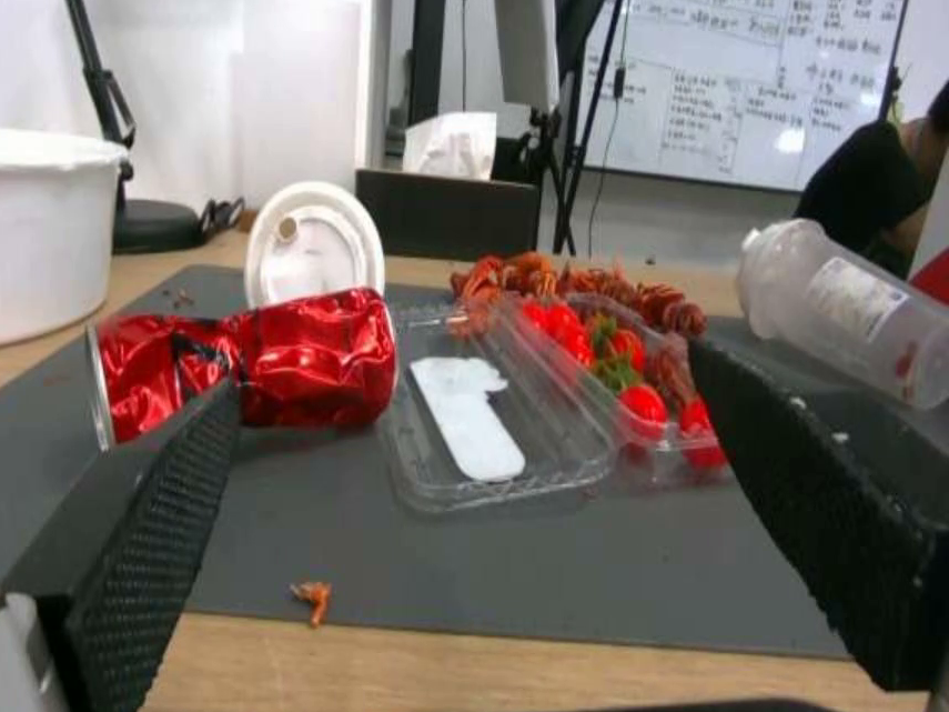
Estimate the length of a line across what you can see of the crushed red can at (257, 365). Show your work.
Actual span ≈ 12.7 cm
Edges: (94, 380), (395, 354)
Span in pixels = √((395 − 94)² + (380 − 354)²) = 302 px
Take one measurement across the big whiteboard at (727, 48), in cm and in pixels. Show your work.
Actual span ≈ 125.9 cm
Edges: (616, 34), (890, 69)
Span in pixels = √((890 − 616)² + (69 − 34)²) = 276 px
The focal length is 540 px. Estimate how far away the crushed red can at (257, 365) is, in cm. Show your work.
Distance = focal length × actual span / span in pixels = 540 × 12.7 / 302 = 22.7 cm
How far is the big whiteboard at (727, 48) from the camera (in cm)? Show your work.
Distance = focal length × actual span / span in pixels = 540 × 125.9 / 276 = 246.3 cm
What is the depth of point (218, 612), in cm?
17.1
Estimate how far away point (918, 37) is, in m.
2.423
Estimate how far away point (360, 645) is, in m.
0.164
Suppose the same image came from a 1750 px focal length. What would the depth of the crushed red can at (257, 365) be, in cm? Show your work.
Distance = focal length × actual span / span in pixels = 1750 × 12.7 / 302 = 73.6 cm
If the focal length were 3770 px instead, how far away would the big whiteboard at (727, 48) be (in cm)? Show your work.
Distance = focal length × actual span / span in pixels = 3770 × 125.9 / 276 = 1719.7 cm
